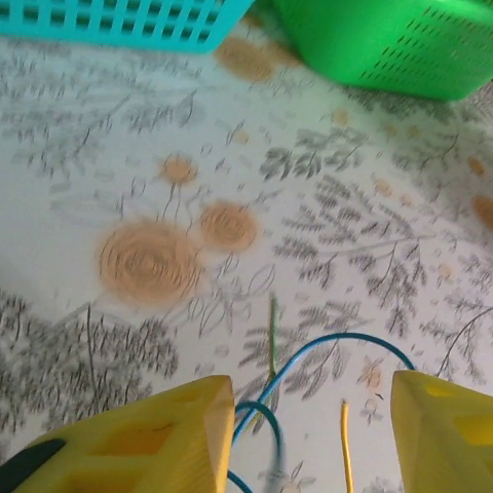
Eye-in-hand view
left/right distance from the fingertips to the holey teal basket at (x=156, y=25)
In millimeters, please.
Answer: 81 mm left
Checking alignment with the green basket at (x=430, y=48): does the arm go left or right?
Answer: Right
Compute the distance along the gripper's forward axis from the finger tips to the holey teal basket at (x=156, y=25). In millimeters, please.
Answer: 170 mm
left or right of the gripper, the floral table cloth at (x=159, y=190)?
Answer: Left
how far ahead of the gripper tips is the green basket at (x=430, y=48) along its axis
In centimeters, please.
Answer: 24.9 cm
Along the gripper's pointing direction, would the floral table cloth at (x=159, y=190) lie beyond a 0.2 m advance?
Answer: No
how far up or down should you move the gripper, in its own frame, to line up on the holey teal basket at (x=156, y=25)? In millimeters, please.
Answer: 86 mm up
